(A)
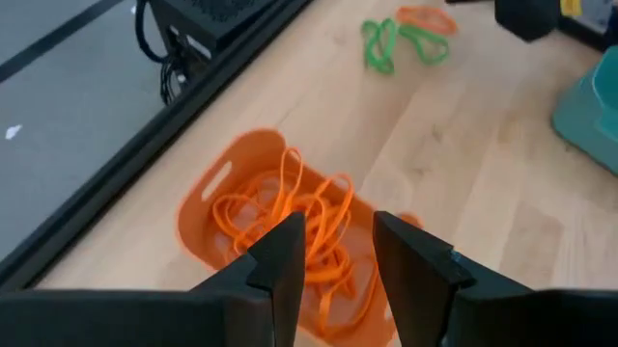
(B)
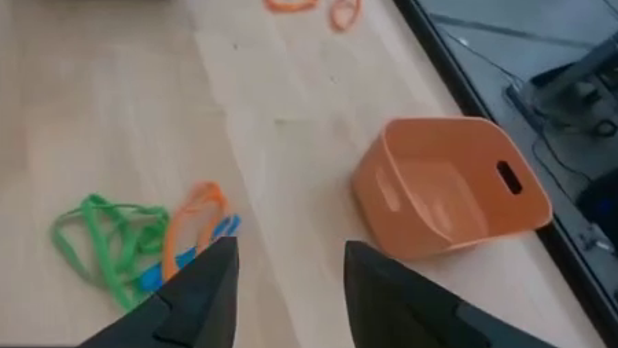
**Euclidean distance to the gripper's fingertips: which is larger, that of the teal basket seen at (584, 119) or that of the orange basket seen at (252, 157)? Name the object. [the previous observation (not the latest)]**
The teal basket.

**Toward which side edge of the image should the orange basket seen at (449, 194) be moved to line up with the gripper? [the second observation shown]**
Left.

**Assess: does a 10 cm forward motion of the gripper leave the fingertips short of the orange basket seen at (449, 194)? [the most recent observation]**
Yes.

